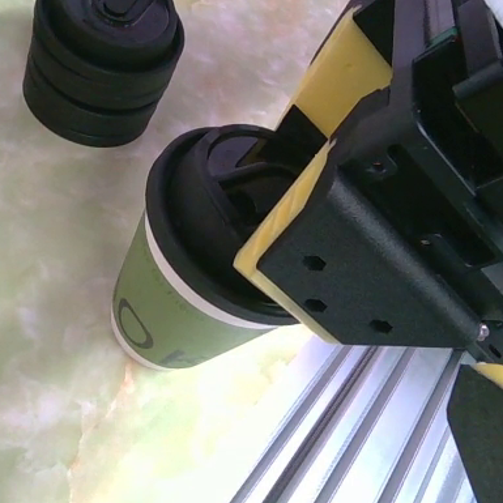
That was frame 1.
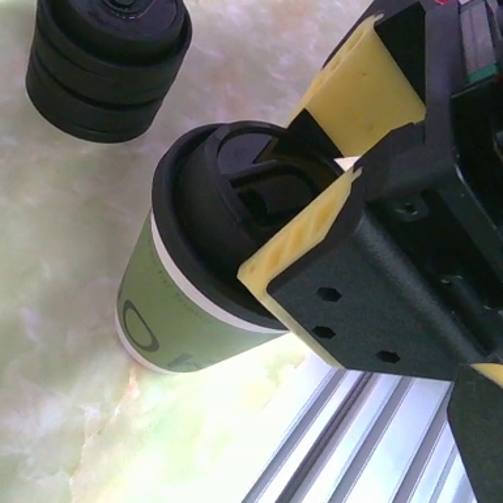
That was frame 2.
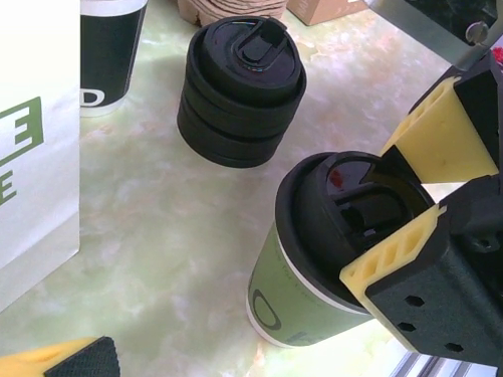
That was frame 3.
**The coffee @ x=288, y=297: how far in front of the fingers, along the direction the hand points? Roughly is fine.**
Around 3 inches

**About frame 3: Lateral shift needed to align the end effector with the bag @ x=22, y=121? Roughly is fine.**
4 inches left

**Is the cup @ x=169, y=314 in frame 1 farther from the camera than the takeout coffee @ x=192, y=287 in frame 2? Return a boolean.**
True

